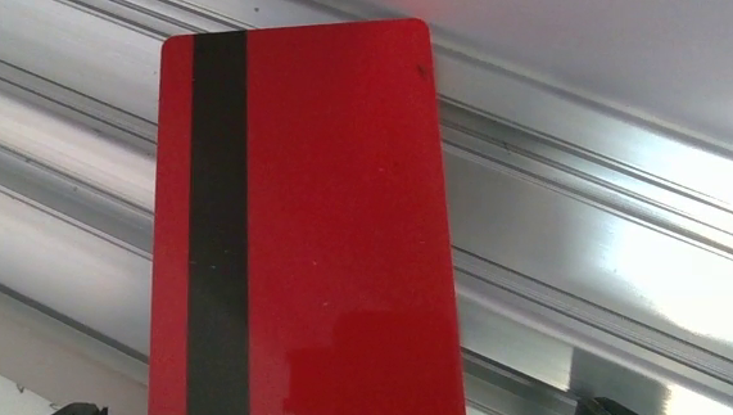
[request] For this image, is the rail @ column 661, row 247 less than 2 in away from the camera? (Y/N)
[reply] N
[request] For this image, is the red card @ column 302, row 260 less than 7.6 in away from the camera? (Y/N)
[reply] Y
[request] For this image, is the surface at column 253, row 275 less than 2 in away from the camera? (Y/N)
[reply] N
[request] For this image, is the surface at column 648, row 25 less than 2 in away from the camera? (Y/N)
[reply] N
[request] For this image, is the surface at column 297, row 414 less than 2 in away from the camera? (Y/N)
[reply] N
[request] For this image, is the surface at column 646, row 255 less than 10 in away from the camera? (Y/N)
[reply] Y
